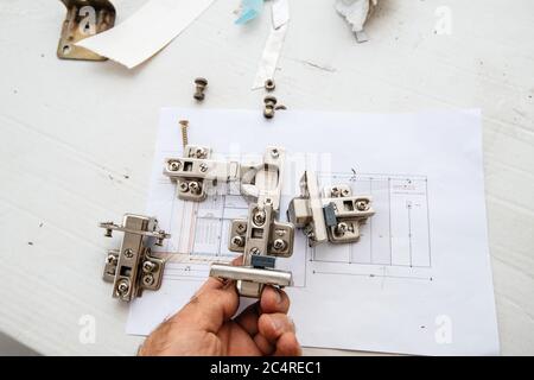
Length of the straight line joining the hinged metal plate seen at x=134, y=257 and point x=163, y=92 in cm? 16.3 centimeters
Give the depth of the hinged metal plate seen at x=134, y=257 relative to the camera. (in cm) 39.4 centimeters
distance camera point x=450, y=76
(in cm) 44.7 centimeters
